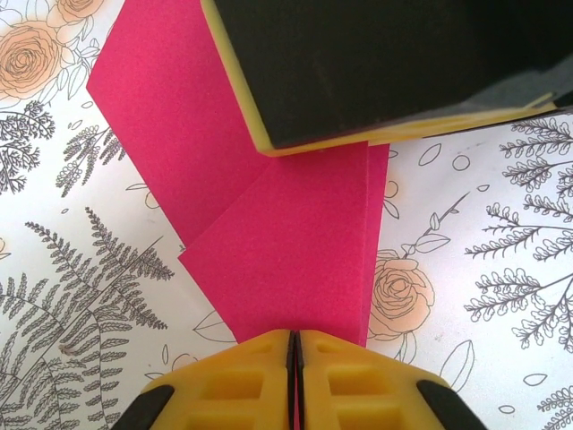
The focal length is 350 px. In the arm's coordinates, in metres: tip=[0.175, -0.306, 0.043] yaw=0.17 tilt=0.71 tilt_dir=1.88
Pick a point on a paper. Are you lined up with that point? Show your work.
Paper: pixel (279, 253)
Spot straight below the gripper: (306, 333)
Error right in the picture ≈ -0.006 m
Error up in the picture ≈ 0.025 m
Picture right, in the arm's axes = (cos(yaw), sin(yaw)) = (cos(0.17), sin(0.17)) = (0.986, 0.169)
Picture up, in the arm's axes = (-sin(yaw), cos(yaw)) = (-0.169, 0.986)
Move = error right × picture right + error up × picture up = -0.006 × (0.986, 0.169) + 0.025 × (-0.169, 0.986) = (-0.010, 0.024) m
New position = tip + move = (0.175, -0.306) + (-0.010, 0.024) = (0.165, -0.282) m
Length of the move = √((-0.010)² + 0.024²) = 0.026 m
Lined up (within 0.02 m)? 0.026 ≥ 0.02, so no
